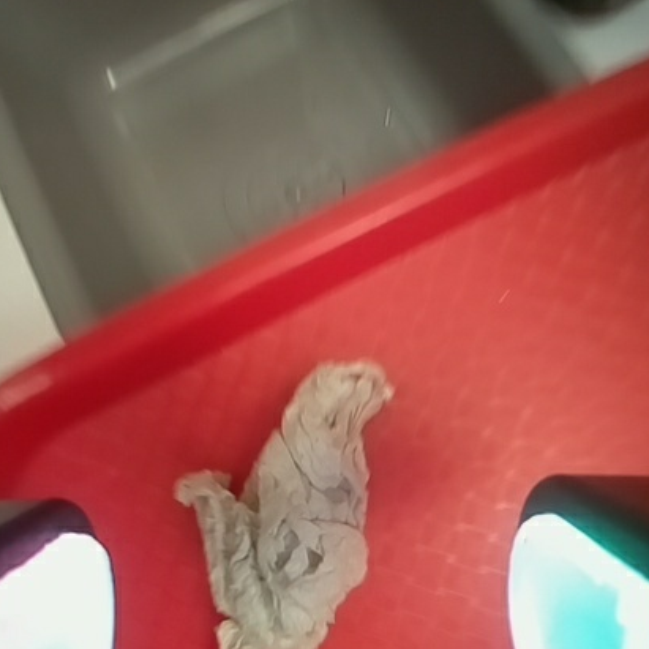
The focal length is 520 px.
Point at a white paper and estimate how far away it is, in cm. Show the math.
Position in the image: (291, 529)
Edges: (195, 512), (365, 538)
Size in pixels = √((365 - 195)² + (538 - 512)²) = 172 px
True size ≈ 3.7 cm
Distance from the camera = focal length · true size / size in pixels = 520 · 3.7 / 172 = 11.2 cm
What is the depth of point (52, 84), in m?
0.193
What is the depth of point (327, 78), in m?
0.196
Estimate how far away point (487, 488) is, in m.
0.137
